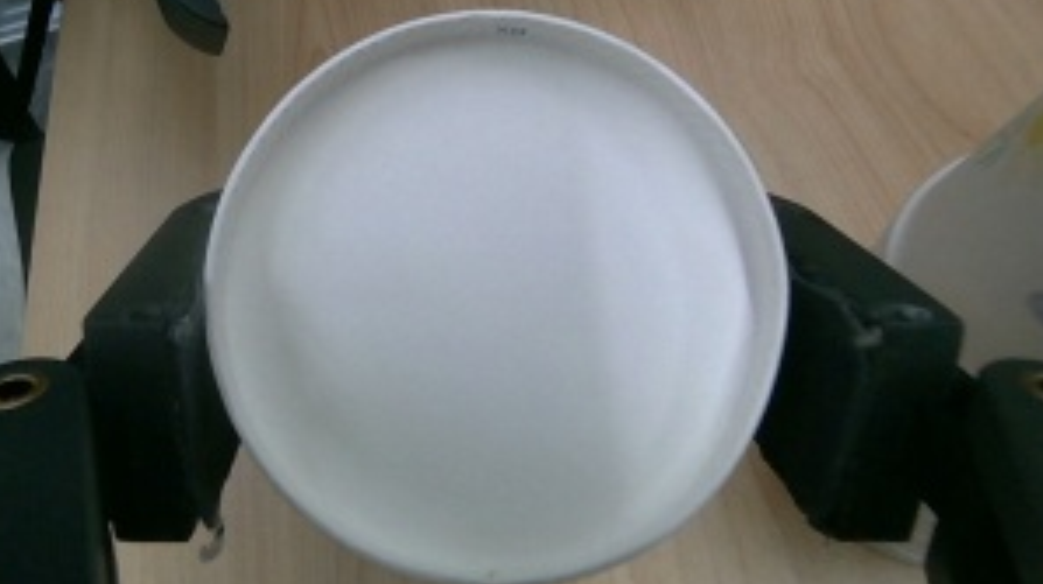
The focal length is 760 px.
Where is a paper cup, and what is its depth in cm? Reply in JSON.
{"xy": [498, 288], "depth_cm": 7.9}
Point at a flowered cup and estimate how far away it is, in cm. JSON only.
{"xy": [1027, 232], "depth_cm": 10.6}
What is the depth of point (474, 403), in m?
0.077
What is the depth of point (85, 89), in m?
0.345
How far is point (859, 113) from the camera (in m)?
0.264
